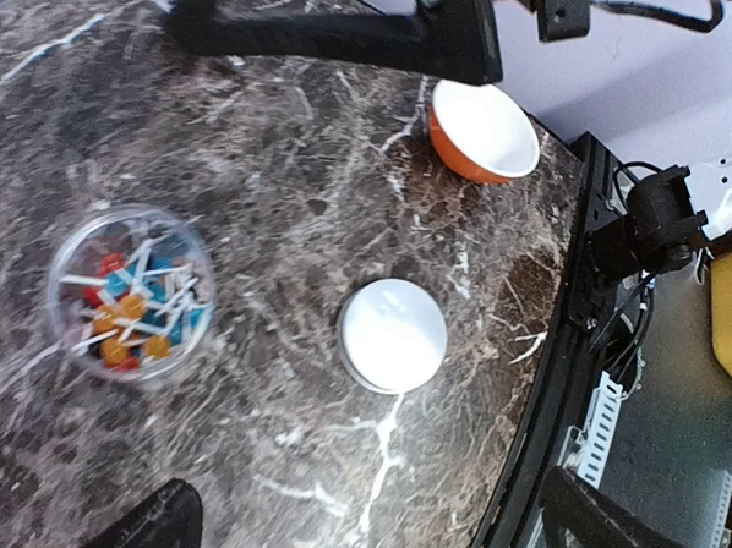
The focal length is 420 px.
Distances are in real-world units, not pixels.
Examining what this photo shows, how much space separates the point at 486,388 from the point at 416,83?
320mm

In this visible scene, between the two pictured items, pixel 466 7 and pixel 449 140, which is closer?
pixel 466 7

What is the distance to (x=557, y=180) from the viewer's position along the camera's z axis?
457 millimetres

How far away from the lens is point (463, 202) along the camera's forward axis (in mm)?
388

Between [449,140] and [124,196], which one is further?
[449,140]

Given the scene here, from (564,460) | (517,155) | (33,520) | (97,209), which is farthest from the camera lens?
(517,155)

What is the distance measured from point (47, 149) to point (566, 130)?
63.1cm

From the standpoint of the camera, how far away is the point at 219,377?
0.862 feet

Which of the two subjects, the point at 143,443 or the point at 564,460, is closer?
the point at 143,443

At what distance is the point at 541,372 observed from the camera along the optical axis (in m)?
0.356

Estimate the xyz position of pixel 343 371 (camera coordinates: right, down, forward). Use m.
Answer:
(-0.016, 0.069, 0.294)

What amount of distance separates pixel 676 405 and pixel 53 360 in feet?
2.111

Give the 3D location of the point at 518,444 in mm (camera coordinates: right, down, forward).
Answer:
(131, 145, 323)

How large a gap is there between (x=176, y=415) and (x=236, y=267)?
0.368 feet

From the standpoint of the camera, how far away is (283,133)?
0.344m

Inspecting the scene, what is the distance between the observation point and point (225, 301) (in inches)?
11.07

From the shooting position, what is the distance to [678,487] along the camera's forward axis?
0.377m

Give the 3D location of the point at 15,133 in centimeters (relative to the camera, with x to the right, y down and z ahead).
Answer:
(-29.6, -12.0, 25.5)

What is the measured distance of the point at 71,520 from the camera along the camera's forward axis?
0.631 feet

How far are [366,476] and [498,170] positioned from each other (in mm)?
265

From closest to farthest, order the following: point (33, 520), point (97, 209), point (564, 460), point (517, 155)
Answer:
point (33, 520) → point (97, 209) → point (564, 460) → point (517, 155)

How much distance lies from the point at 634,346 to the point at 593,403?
0.338 ft

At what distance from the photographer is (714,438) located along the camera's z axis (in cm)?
43.3
